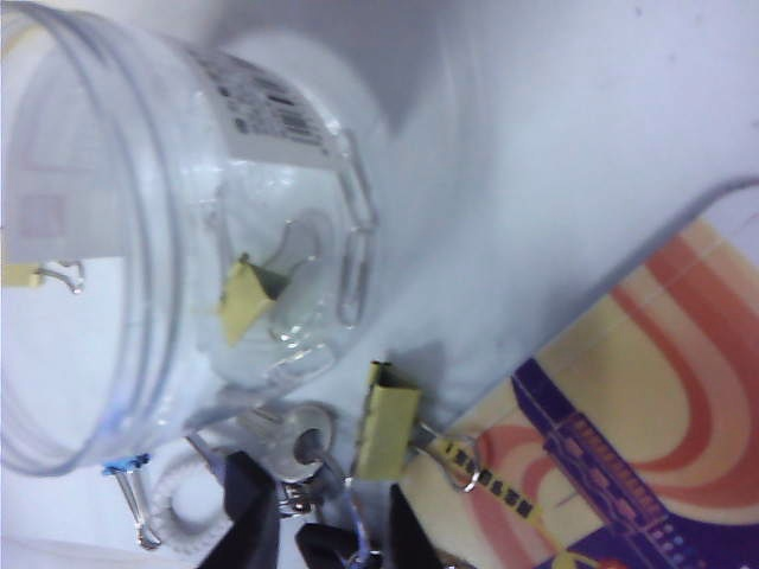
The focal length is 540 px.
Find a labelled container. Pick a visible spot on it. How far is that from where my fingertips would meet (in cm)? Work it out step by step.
Where the fingertips would meet: pixel (335, 492), depth ≈ 9.6 cm
Labelled container: pixel (170, 166), depth ≈ 9.4 cm
Ahead = object depth - fingertip depth = 9.4 - 9.6 = -0.2 cm
Right of the fingertips ≈ -2.9 cm
Down from the fingertips ≈ -5.7 cm
Straight-line distance = sqrt(ahead^2 + right^2 + down^2) = sqrt((-0.2)^2 + (-2.9)^2 + (-5.7)^2) = 6.4 cm
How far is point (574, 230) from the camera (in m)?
0.115
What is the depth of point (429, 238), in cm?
13.4
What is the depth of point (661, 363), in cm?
10.4
